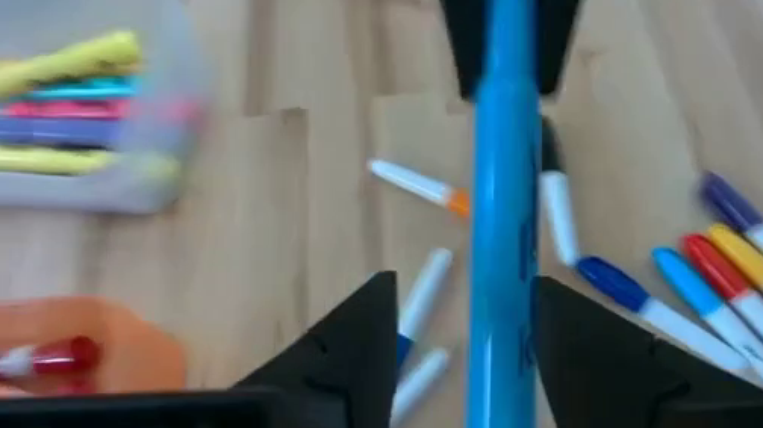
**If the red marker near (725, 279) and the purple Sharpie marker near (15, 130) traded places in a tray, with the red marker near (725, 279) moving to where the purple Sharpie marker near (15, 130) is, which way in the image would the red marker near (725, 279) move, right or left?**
left

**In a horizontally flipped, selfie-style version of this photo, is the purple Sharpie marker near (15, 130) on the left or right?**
right

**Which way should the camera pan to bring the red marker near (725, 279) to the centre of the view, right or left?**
right

